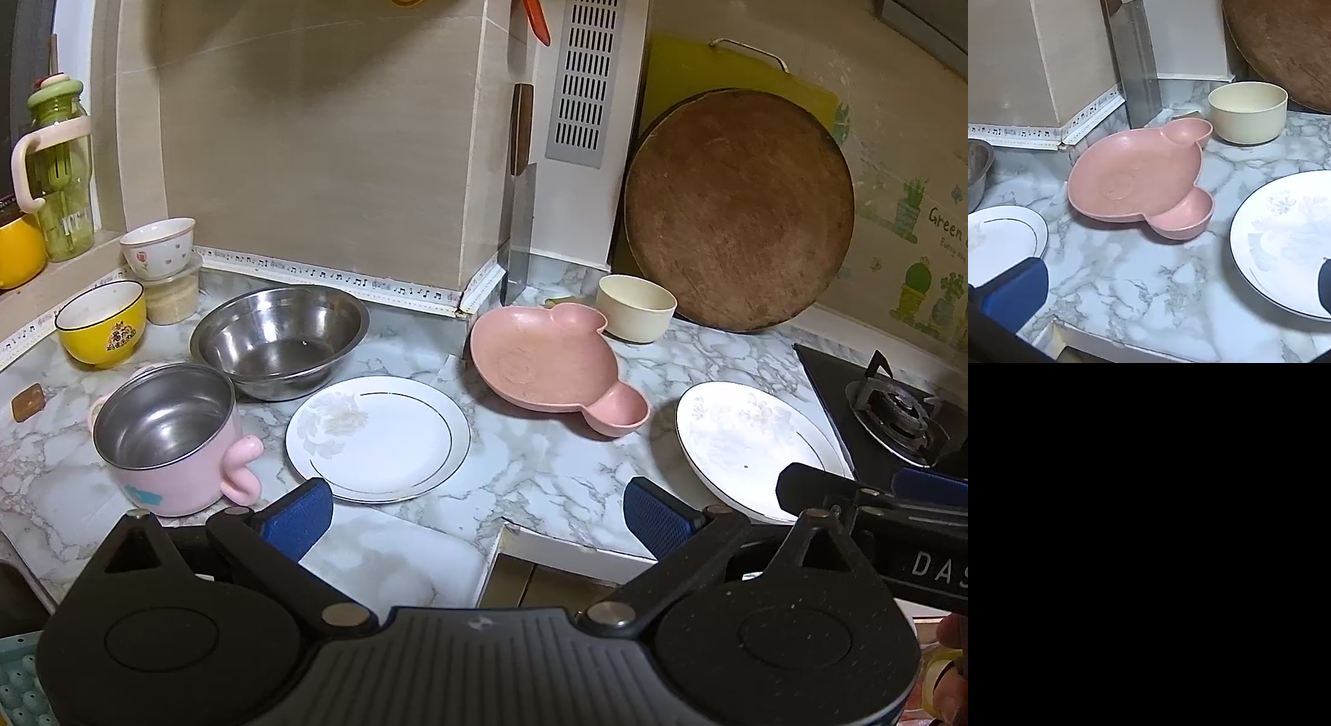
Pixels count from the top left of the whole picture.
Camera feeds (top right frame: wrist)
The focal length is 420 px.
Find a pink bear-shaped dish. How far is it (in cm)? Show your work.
Position in the image: (1138, 178)
Opposite edges: (1068, 183), (1197, 178)
Size in pixels = √((1197 - 1068)² + (183 - 178)²) = 129 px
Actual size ≈ 14.8 cm
Distance = focal length × actual size / size in pixels = 420 × 14.8 / 129 = 48.2 cm
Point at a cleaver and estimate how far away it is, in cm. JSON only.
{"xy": [1132, 52], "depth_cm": 59.5}
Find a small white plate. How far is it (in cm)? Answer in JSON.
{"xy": [986, 240], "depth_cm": 42.2}
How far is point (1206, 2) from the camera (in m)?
0.585
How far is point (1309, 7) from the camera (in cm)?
52.8
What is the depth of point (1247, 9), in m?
0.553
